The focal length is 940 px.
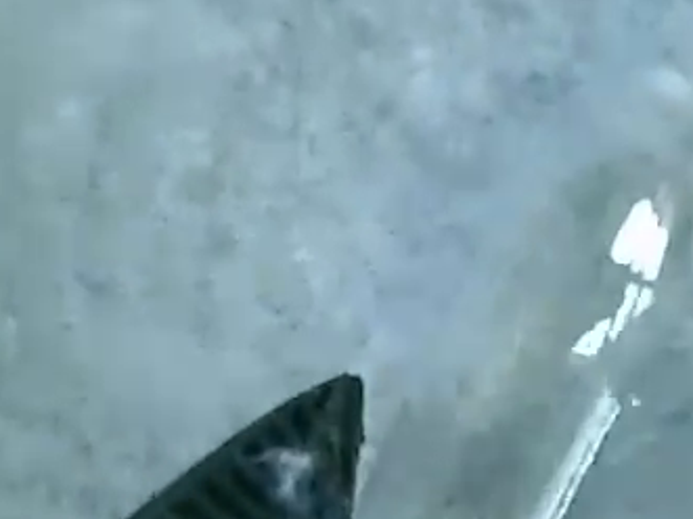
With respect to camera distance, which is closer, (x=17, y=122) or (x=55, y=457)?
(x=17, y=122)

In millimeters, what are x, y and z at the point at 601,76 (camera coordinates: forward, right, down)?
(110, 31, -22)

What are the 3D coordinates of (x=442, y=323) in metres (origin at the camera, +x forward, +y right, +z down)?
(0.128, 0.013, 0.009)

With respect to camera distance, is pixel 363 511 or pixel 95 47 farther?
pixel 363 511

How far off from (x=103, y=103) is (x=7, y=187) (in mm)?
19

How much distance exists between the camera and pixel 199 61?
0.120 meters

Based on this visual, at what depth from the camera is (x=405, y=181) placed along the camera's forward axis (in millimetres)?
121

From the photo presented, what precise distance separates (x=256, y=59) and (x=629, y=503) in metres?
0.081

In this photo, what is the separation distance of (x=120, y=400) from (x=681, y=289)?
81 mm

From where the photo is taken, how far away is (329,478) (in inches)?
4.26

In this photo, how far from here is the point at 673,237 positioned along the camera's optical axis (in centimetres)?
11.6

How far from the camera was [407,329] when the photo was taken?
0.129 m

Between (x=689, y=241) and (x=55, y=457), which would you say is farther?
(x=55, y=457)

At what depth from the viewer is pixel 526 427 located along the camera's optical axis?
0.131 metres

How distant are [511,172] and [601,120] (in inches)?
0.51

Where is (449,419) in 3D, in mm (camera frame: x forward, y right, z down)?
(133, 15, 23)

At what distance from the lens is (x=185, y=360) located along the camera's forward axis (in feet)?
0.452

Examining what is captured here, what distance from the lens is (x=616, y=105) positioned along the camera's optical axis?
11.1 centimetres

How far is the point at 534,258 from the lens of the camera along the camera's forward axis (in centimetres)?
12.1

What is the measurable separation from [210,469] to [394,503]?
4.3 cm
